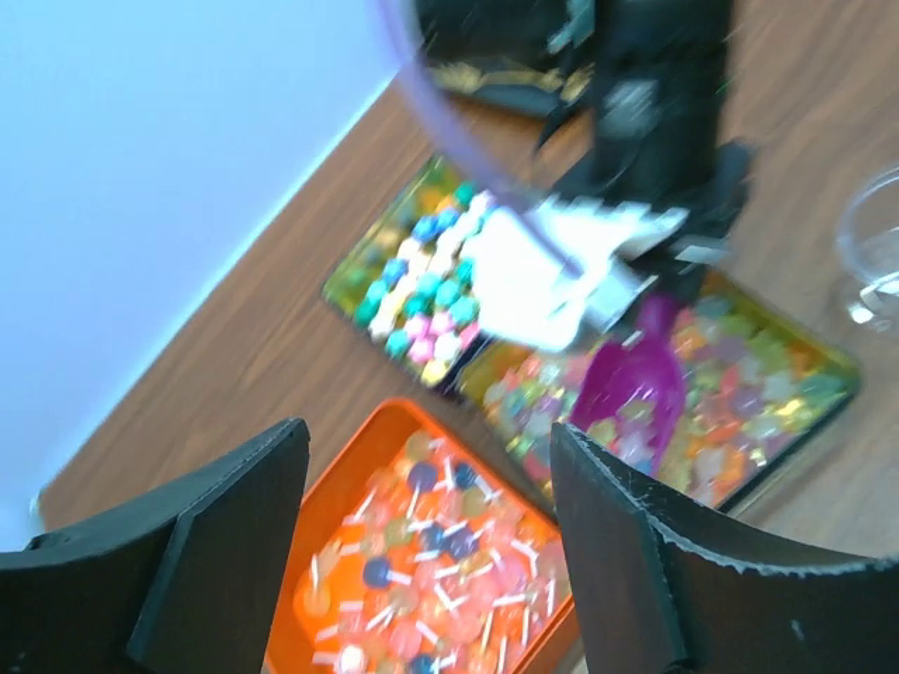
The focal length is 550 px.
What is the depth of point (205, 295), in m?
0.66
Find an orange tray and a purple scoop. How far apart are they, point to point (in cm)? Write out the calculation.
Orange tray: pixel (335, 494), depth ~ 40.5 cm
Purple scoop: pixel (644, 371), depth ~ 31.9 cm
Offset in the image plane ~ 22.2 cm
Depth offset = 40.5 - 31.9 = 8.6 cm
Straight-line distance = sqrt(offset in the image plane**2 + depth offset**2) = sqrt(22.2**2 + 8.6**2) = 23.8 cm
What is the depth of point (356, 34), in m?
0.63
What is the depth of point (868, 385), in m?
0.31
